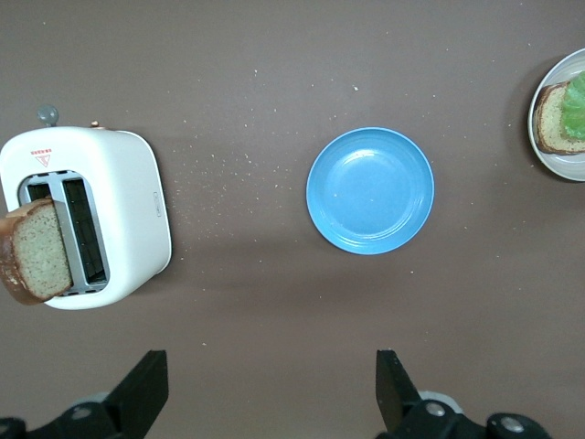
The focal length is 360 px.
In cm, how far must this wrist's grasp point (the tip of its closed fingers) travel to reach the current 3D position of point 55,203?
38.1

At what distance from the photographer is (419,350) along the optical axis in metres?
0.62

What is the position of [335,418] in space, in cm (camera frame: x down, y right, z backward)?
(35.8, 7.2, -64.6)

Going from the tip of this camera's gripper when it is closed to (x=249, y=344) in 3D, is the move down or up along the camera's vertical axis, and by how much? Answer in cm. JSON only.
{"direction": "down", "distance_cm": 15.0}

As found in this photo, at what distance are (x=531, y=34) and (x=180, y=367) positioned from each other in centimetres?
78.6

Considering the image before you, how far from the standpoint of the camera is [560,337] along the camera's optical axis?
24.36 inches

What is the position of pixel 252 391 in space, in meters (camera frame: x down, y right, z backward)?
(0.304, -0.077, -0.636)

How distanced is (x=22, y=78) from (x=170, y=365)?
1.709ft

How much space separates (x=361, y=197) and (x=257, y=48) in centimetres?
27.8

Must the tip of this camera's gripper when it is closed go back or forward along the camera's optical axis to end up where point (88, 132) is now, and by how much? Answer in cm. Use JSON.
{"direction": "forward", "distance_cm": 24.8}

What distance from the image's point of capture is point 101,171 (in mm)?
408

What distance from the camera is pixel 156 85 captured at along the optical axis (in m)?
0.54

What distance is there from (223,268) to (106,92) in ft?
1.08

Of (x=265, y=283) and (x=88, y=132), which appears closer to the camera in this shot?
(x=88, y=132)

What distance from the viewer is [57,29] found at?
1.728 feet

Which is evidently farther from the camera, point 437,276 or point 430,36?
point 437,276

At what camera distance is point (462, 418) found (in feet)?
0.34

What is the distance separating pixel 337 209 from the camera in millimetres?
571

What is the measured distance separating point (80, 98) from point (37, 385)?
0.51 metres

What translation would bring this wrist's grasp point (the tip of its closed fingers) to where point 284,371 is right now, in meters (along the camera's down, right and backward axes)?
(0.202, -0.009, -0.465)

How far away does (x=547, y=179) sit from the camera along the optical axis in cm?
57.1

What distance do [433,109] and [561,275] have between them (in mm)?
362

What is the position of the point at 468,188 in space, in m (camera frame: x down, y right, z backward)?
(-0.056, 0.281, -0.573)

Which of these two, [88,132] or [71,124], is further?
[71,124]

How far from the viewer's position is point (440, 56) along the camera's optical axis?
53.6cm
